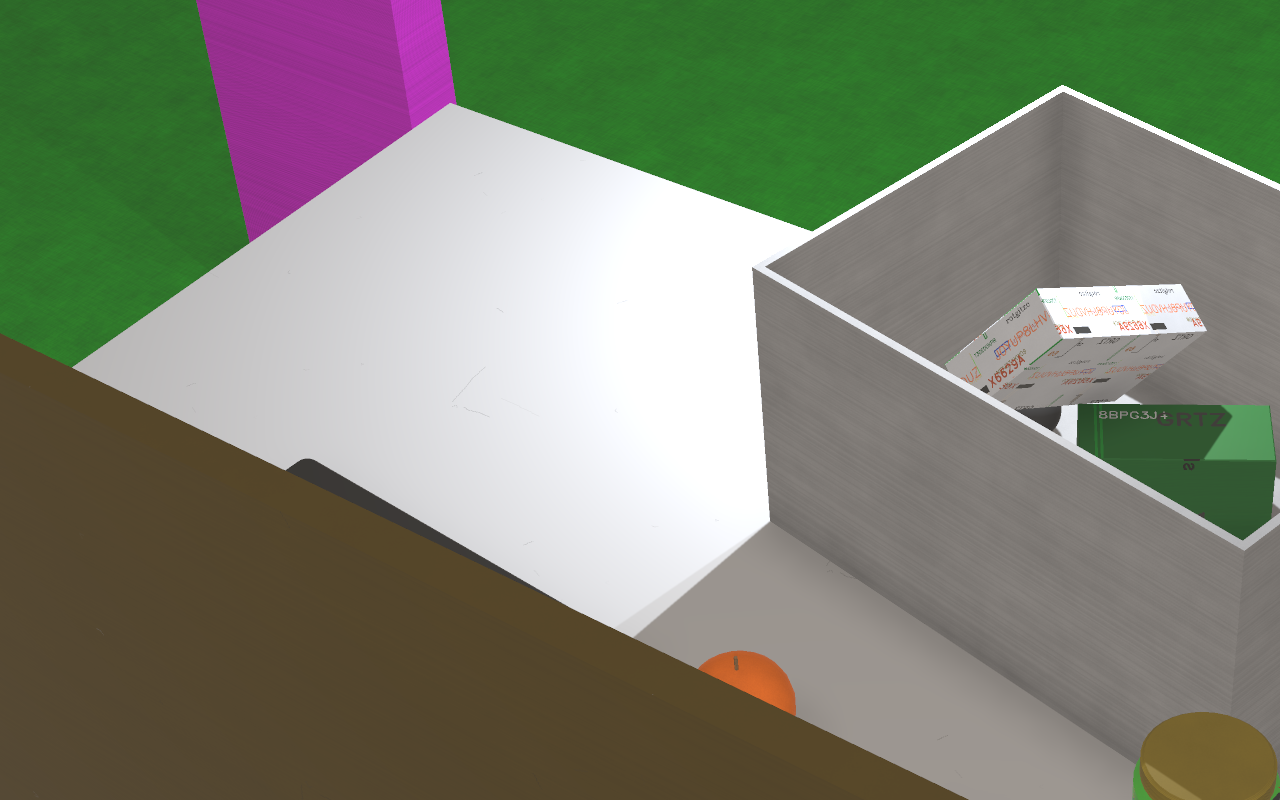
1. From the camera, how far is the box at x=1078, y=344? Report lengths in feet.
Close to 5.2 feet.
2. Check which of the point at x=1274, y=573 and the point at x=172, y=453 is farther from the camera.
The point at x=1274, y=573, by depth.
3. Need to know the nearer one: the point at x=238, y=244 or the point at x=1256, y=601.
The point at x=1256, y=601 is nearer the lens.
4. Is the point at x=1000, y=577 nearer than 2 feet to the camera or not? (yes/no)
no
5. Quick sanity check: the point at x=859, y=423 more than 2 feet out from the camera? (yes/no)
yes
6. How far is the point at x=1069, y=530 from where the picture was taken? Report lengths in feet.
Somewhere near 4.9 feet.
